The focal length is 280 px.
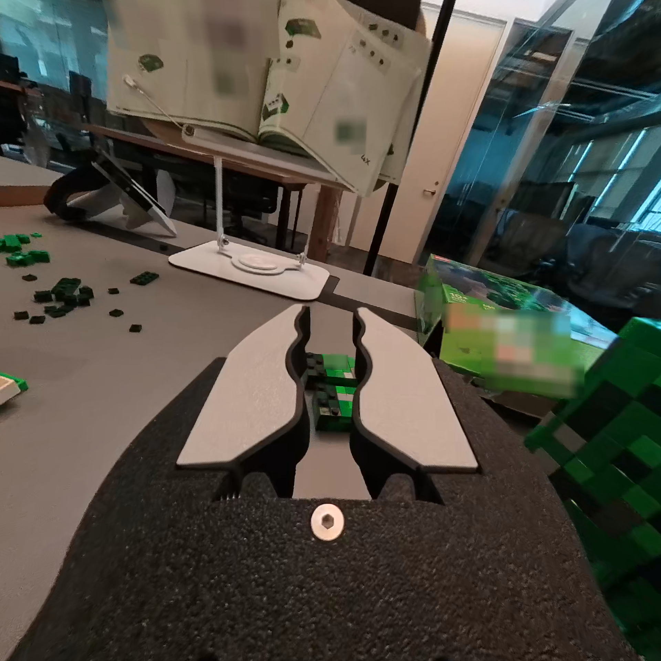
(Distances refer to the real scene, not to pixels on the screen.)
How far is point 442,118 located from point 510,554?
398.7 cm

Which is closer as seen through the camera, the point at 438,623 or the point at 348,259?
the point at 438,623

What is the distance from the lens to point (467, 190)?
10.981ft

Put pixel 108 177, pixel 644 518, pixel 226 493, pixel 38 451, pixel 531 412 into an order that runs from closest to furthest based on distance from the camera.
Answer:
pixel 226 493 → pixel 644 518 → pixel 38 451 → pixel 531 412 → pixel 108 177

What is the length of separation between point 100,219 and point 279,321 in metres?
0.566

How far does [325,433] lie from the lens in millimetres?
205

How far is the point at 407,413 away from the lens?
7.5cm

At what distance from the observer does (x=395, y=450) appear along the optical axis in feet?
0.215

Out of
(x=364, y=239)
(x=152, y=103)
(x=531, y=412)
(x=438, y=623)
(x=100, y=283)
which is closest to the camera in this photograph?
(x=438, y=623)

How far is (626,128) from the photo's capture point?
11.894 ft

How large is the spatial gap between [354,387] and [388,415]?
0.157m

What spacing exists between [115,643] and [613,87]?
18.054ft

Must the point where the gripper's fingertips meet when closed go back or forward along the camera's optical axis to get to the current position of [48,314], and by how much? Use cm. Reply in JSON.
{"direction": "forward", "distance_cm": 10.1}

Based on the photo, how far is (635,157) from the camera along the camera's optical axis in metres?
3.683

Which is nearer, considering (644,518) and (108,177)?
(644,518)

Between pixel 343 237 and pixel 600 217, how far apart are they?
10.920ft

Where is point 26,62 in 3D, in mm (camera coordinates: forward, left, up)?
(3628, 3980, 3502)

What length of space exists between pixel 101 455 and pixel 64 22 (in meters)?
5.900

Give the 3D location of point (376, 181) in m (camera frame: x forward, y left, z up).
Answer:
(0.390, -0.065, 0.210)

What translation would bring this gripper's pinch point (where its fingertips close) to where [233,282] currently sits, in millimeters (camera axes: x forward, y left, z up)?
(247, 137, 58)

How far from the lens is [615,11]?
236.8 cm

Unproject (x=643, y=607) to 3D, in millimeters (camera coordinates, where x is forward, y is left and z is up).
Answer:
(93, -105, -93)

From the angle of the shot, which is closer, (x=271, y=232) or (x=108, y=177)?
(x=108, y=177)

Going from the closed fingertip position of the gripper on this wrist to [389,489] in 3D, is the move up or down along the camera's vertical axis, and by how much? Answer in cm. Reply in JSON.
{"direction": "down", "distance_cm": 4.3}

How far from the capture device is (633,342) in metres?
0.099

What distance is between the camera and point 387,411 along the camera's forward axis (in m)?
0.075

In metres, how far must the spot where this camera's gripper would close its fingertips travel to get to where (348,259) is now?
3.237
